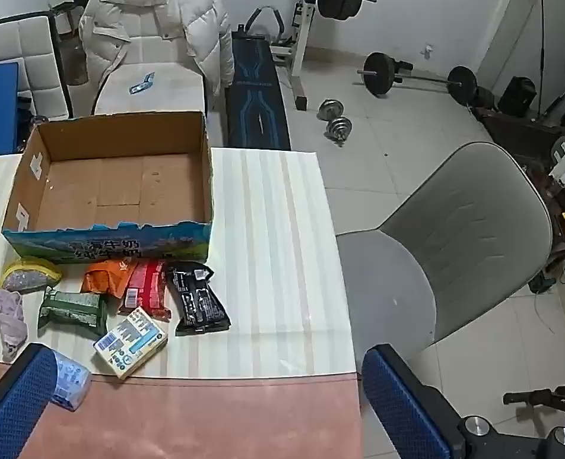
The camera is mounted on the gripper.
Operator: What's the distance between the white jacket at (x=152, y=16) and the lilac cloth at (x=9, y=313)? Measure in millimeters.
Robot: 1172 mm.
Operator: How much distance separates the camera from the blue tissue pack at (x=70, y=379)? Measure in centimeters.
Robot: 39.7 cm.
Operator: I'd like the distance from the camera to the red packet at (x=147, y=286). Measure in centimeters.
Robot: 50.1 cm.
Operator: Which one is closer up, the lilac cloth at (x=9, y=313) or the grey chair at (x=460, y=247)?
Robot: The lilac cloth.
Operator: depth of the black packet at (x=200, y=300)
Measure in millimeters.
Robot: 518 mm.
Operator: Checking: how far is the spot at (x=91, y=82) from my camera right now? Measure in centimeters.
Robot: 125.9 cm.
